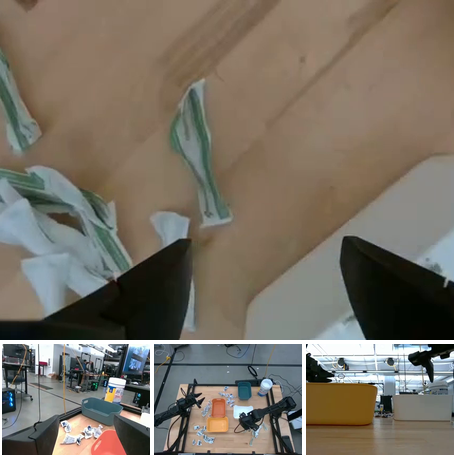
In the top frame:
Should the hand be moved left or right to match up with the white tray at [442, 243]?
Right.
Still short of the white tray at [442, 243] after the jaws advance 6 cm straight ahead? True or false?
False.
